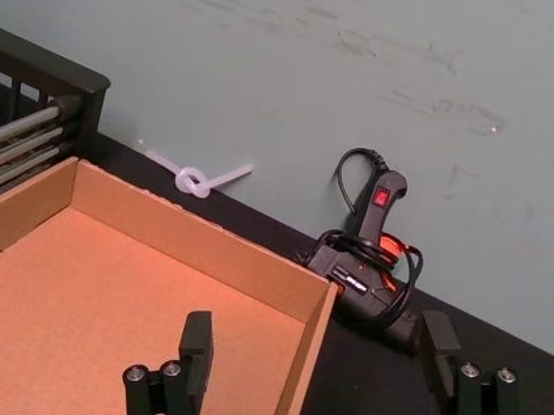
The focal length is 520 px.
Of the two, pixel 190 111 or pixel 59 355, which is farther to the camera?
pixel 190 111

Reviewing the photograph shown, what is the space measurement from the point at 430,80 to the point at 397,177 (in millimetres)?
75

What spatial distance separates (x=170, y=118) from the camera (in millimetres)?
448

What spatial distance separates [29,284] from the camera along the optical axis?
30.7 cm

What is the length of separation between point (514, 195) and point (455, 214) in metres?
0.045

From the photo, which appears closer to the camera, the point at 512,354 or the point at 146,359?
the point at 146,359

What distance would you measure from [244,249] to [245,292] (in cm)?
3.3

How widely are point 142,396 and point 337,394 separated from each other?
0.617 ft

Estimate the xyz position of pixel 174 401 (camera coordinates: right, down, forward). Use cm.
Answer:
(-2.9, 5.6, 15.3)

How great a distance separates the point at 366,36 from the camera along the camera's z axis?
36.3cm

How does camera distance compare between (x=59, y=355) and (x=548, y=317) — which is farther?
(x=548, y=317)

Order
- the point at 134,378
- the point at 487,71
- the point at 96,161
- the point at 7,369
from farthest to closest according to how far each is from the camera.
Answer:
the point at 96,161 → the point at 487,71 → the point at 7,369 → the point at 134,378

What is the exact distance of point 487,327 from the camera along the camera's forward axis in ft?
1.379

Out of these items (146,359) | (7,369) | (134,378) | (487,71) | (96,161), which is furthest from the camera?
(96,161)

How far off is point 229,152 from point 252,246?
124mm

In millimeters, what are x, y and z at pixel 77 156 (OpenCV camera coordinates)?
(-139, -36, 366)

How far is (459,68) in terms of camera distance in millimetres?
350

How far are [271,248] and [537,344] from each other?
0.232m

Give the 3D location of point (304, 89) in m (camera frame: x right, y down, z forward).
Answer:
(0.022, -0.092, 0.395)

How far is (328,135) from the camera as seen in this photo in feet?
1.327

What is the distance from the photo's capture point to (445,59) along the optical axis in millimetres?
350

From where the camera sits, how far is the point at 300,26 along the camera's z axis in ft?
1.236

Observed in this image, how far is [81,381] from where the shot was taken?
0.269 m
